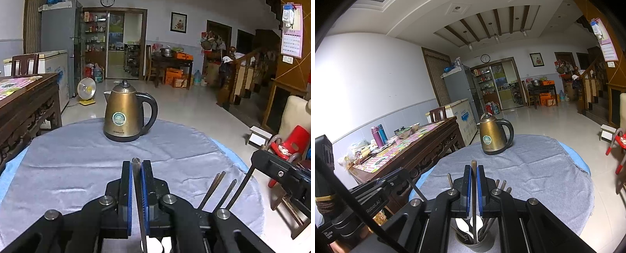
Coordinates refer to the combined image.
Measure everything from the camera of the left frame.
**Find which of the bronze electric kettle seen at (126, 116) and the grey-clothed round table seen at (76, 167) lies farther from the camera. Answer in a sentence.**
Given the bronze electric kettle seen at (126, 116) and the grey-clothed round table seen at (76, 167), the farther one from the lens is the bronze electric kettle.

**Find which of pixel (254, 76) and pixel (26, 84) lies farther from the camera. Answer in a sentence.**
Given pixel (254, 76) and pixel (26, 84), the farther one from the lens is pixel (254, 76).

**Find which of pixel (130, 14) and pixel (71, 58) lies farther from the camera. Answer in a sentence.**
Given pixel (130, 14) and pixel (71, 58), the farther one from the lens is pixel (130, 14).

